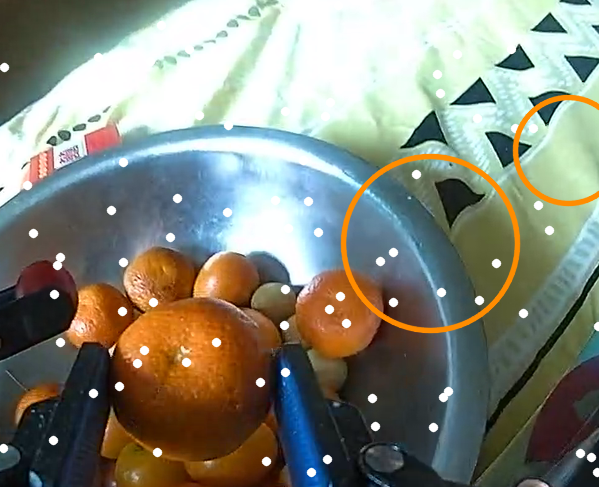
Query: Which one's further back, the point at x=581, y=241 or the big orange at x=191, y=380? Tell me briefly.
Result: The farther one is the point at x=581, y=241.
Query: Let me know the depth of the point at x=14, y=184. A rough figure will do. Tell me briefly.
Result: Roughly 414 millimeters.
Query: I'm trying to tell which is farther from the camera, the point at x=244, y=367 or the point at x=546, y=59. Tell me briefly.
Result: I'd go with the point at x=546, y=59.
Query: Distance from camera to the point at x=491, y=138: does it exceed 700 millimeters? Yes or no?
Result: No.
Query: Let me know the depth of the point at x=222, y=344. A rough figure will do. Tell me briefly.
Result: Its depth is about 108 millimeters.
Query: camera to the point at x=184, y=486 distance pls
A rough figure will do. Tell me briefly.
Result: I'd estimate 174 millimeters.
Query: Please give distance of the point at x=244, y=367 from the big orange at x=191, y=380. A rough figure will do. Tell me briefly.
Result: I get 12 millimeters.
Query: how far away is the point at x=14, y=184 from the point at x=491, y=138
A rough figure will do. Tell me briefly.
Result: It comes to 403 millimeters.
